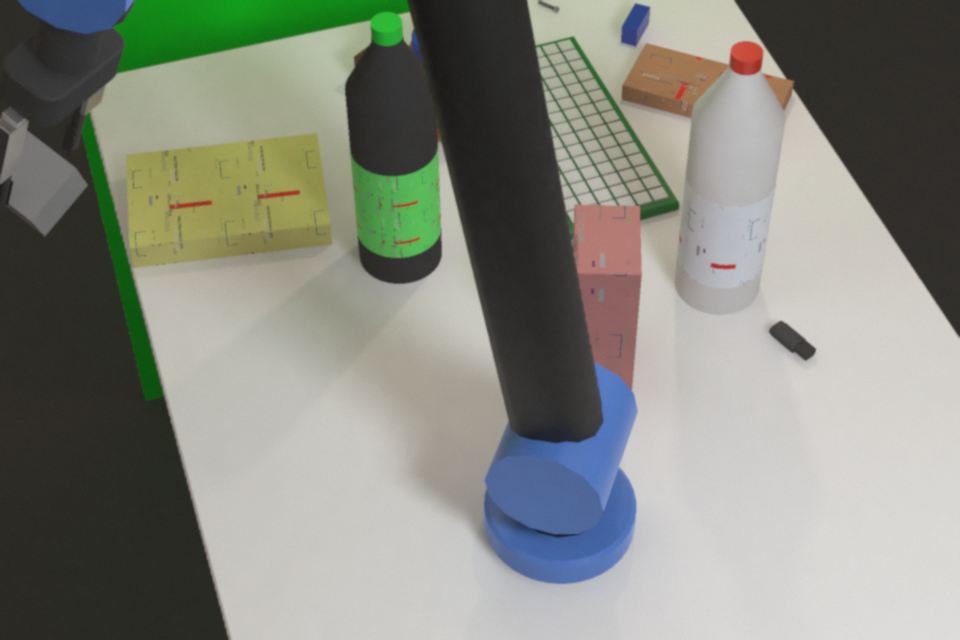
Query: Looking at this photo, what's the depth of the plug near <792, 340>, in feet? Tell me briefly.
Result: Its depth is about 5.9 feet.
Query: Which is farther away in this picture, the box near <610, 282> or the book near <226, 200>? Tell me briefly.
Result: The book is further.
Query: Who is nearer to the camera, the spot at <581, 515> or the block near <635, 24>? Tell me briefly.
Result: I'd say the spot at <581, 515>.
Query: I'm trying to figure out if the spot at <762, 22> or the spot at <256, 234> is closer to the camera. Which? Tell me briefly.
Result: That's the spot at <256, 234>.
Query: Distance of the spot at <206, 638> from the lens, in feet? Tell me briefly.
Result: Maybe 8.6 feet.
